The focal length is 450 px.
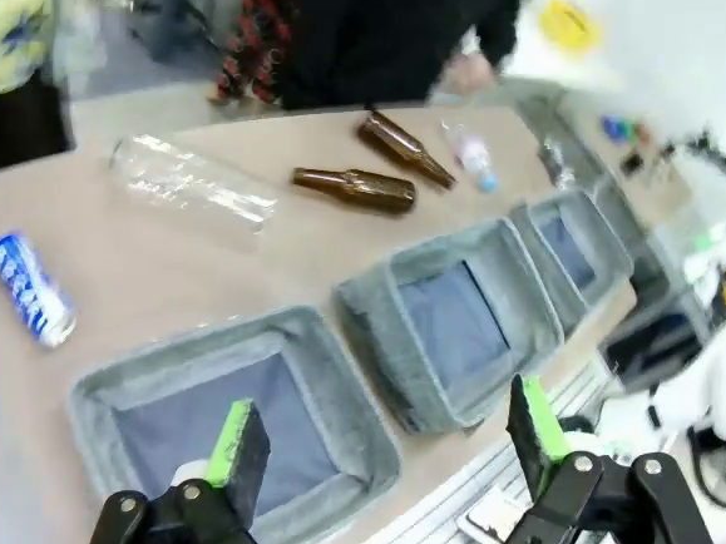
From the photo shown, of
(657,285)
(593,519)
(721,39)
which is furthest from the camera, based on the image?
(721,39)

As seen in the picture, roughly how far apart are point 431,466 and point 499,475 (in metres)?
0.279

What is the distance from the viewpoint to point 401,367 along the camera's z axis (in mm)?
510

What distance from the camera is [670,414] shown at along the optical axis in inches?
29.57

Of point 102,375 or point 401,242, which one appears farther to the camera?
point 401,242

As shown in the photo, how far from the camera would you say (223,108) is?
5.973 ft

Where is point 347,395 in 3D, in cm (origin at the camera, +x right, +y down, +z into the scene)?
(-1.7, 13.7, 49.2)

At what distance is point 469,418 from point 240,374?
26.8 centimetres

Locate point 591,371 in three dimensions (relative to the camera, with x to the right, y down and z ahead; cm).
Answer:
(54.9, 23.7, 98.3)

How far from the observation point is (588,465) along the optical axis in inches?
3.48

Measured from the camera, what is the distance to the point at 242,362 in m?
0.492

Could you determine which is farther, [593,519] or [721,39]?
[721,39]

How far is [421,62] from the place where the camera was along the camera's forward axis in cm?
85.3

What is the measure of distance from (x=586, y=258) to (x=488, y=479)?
0.516 metres

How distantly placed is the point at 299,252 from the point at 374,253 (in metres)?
0.117

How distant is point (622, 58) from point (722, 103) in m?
0.852

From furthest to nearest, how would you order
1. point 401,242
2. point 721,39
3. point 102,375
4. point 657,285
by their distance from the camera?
point 721,39
point 657,285
point 401,242
point 102,375

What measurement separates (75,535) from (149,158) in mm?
478

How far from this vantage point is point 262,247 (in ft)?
1.911

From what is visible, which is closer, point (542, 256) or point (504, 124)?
point (542, 256)

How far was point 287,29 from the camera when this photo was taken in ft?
4.664

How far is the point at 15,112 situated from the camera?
0.515 meters

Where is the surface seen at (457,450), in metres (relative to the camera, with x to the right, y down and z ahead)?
(0.126, 0.239, 0.570)
